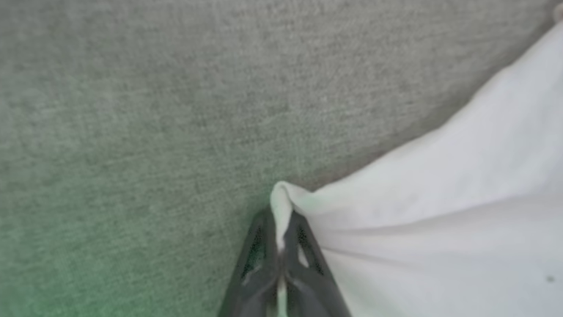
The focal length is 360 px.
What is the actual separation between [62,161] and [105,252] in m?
0.024

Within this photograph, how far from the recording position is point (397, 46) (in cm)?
10.4

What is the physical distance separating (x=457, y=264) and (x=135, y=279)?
0.089 m

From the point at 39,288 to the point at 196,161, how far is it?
0.048m

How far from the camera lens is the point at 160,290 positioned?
0.091 metres

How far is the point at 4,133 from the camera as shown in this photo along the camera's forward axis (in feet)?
0.270

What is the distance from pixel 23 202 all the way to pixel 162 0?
0.059 meters

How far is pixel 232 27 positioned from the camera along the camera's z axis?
3.64 inches

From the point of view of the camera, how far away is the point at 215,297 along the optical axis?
0.094 m

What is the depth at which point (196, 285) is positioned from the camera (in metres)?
0.093

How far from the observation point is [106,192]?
8.7 cm

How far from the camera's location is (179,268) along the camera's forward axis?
0.092m

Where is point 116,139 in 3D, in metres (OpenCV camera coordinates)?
(-0.040, -0.005, 0.087)

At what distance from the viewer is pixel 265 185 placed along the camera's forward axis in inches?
3.81

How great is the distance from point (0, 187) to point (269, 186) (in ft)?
0.210

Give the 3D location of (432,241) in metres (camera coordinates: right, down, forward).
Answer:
(0.044, 0.024, 0.104)

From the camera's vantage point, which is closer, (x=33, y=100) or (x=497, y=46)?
(x=33, y=100)

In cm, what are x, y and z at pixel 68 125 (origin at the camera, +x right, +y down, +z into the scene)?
(-5.1, -0.8, 8.5)
